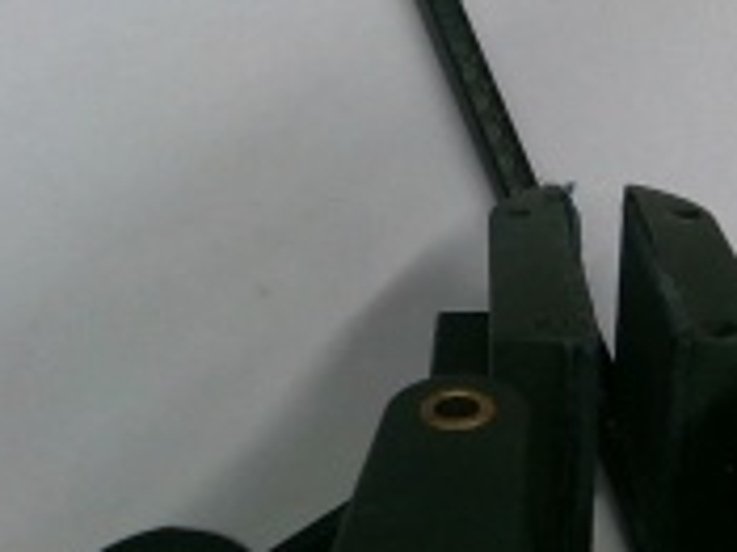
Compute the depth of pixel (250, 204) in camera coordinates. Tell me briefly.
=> The camera is 124 mm from pixel (250, 204).
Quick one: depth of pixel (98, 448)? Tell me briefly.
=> It's 111 mm away.
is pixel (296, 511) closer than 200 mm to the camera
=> yep
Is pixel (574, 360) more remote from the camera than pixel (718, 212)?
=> nope
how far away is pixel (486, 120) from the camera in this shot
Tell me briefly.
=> It's 128 mm away.
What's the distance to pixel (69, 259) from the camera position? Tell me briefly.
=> About 121 mm from the camera.
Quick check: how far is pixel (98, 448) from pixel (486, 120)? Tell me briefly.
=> Roughly 65 mm.
